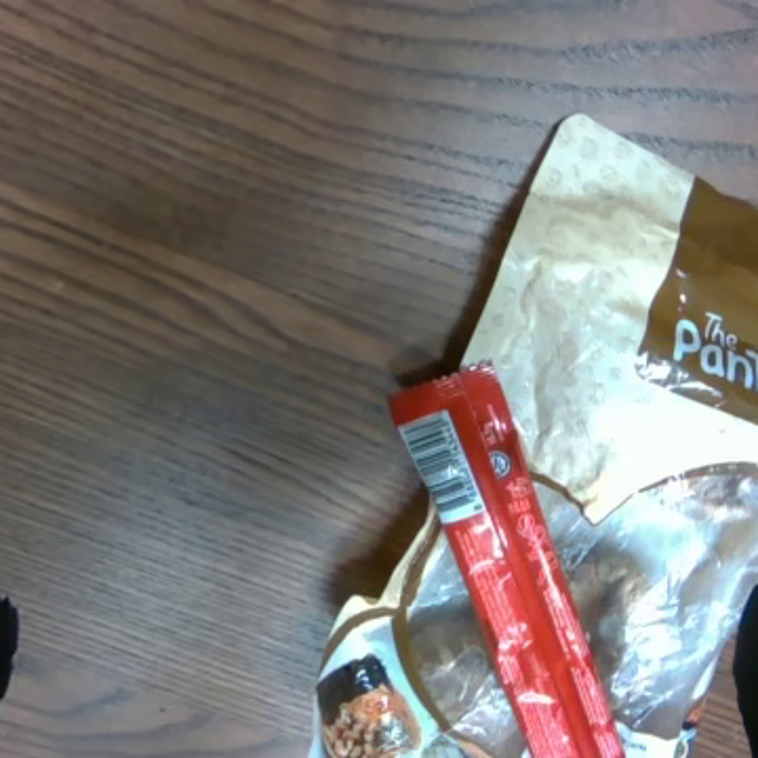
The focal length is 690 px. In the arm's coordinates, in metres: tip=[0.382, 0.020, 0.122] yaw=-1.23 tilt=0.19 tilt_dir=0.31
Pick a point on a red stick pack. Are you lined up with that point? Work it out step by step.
Red stick pack: pixel (451, 413)
Where the gripper would land: (358, 382)
Gap right in the image ≈ 0.027 m
Gap up in the image ≈ -0.004 m
Image right, in the arm's axes = (cos(yaw), sin(yaw)) = (cos(-1.23), sin(-1.23)) = (0.334, -0.942)
Image up, in the arm's axes = (-sin(yaw), cos(yaw)) = (0.942, 0.334)
Move = gap right × image right + gap up × image up = 0.027 × (0.334, -0.942) + (-0.004) × (0.942, 0.334) = (0.005, -0.027) m
Target = tip + move = (0.382, 0.020) + (0.005, -0.027) = (0.387, -0.007) m
Length of the move = √(0.005² + (-0.027)²) = 0.027 m
Lined up (within 0.02 m)? 0.027 ≥ 0.02, so no
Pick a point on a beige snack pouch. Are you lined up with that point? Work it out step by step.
Beige snack pouch: pixel (731, 367)
Where the gripper would land: (358, 382)
Gap right in the image ≈ 0.105 m
Gap up in the image ≈ 0.012 m
Image right, in the arm's axes = (cos(yaw), sin(yaw)) = (cos(-1.23), sin(-1.23)) = (0.334, -0.942)
Image up, in the arm's axes = (-sin(yaw), cos(yaw)) = (0.942, 0.334)
Move = gap right × image right + gap up × image up = 0.105 × (0.334, -0.942) + 0.012 × (0.942, 0.334) = (0.046, -0.095) m
Target = tip + move = (0.382, 0.020) + (0.046, -0.095) = (0.428, -0.075) m
Length of the move = √(0.046² + (-0.095)²) = 0.106 m
Lined up (within 0.02 m)? 0.106 ≥ 0.02, so no
